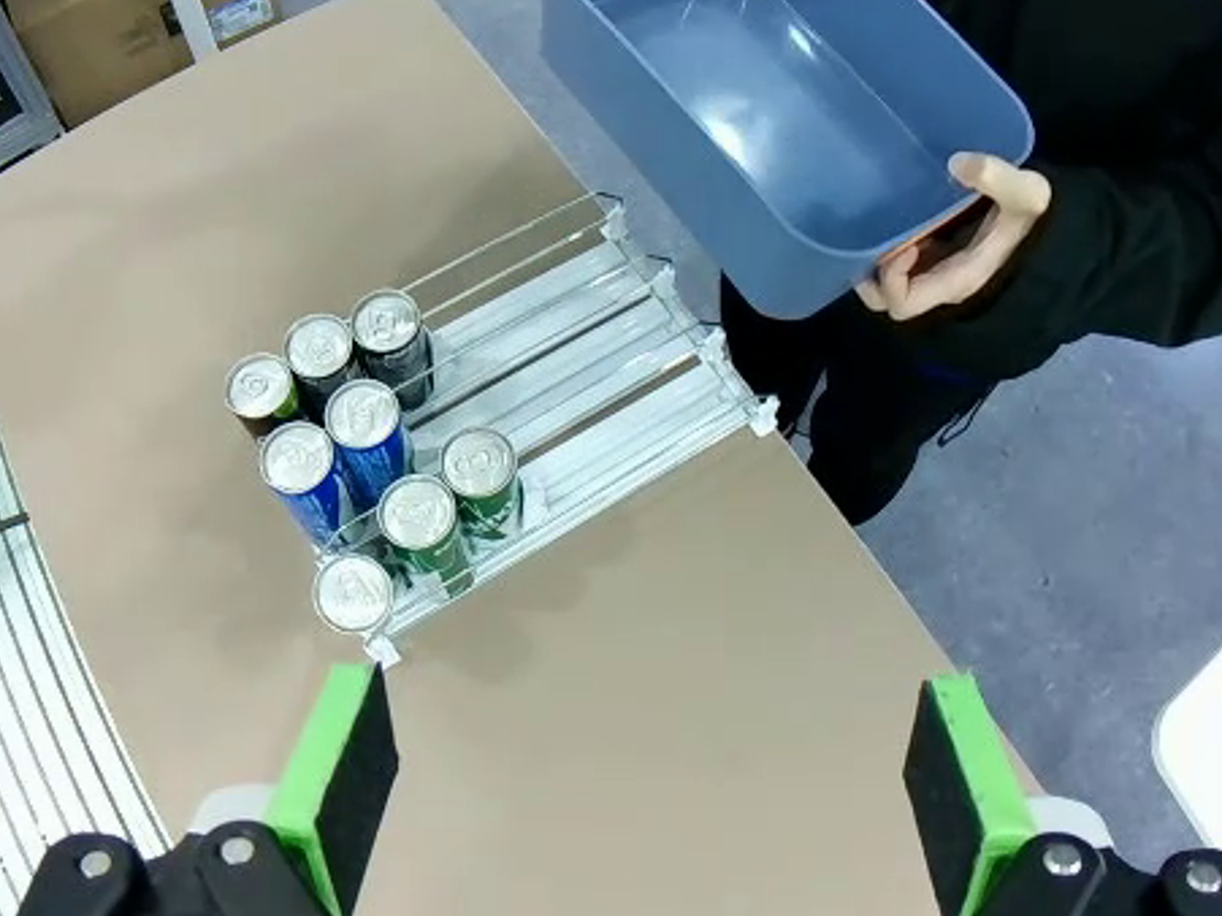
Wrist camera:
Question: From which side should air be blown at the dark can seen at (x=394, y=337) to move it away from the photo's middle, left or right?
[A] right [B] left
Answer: [A]

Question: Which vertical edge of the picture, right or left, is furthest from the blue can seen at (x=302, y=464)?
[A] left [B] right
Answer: [B]

